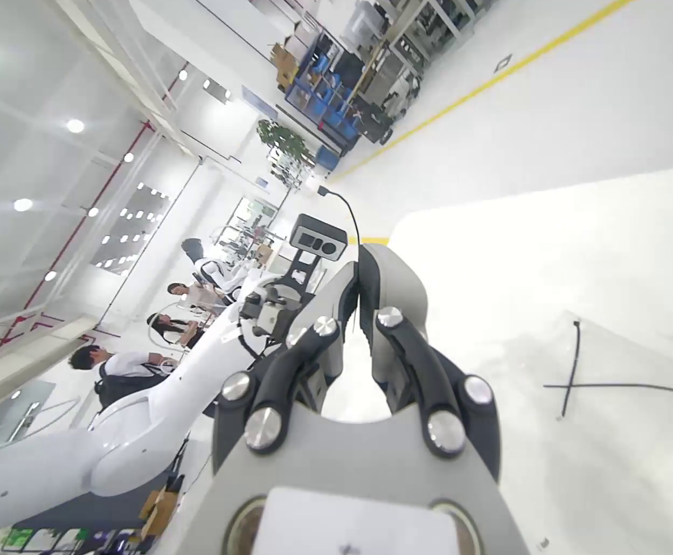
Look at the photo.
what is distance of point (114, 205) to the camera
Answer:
543.7 cm
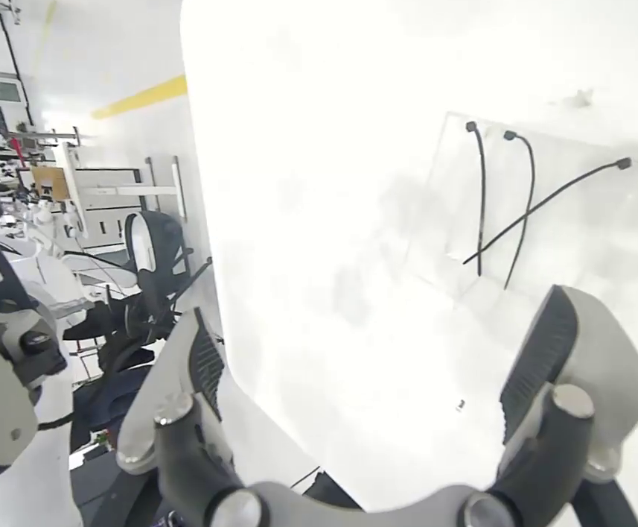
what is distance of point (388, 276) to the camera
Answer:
26.8 cm
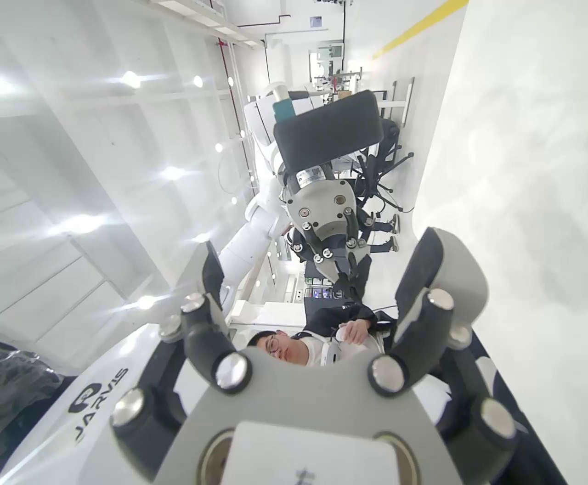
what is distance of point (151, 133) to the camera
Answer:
401.9 cm
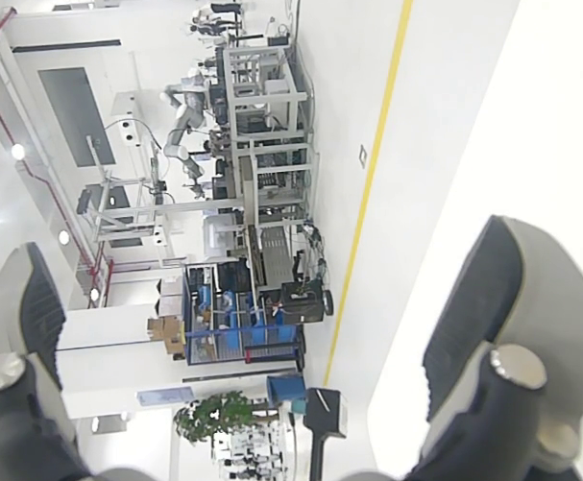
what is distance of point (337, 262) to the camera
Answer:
376.2 cm
